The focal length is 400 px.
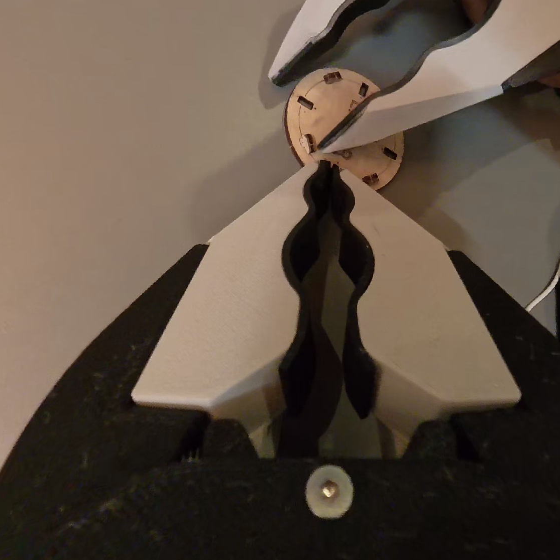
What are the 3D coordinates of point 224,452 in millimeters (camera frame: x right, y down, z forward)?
(-7, 23, 64)

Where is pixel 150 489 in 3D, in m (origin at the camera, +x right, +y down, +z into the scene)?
(-0.015, 0.025, 0.058)

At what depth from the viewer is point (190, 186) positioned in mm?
133

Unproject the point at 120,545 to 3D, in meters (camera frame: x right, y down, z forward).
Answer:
(-0.017, 0.029, 0.054)

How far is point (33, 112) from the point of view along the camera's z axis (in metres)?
0.12

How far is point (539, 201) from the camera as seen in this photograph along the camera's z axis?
0.19m

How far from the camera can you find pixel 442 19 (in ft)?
0.58

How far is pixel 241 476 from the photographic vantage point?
0.189 feet

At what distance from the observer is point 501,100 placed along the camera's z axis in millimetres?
187

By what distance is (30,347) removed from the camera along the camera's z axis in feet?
0.39

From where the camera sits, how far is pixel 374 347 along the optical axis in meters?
0.07

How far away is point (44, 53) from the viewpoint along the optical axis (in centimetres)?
12.2
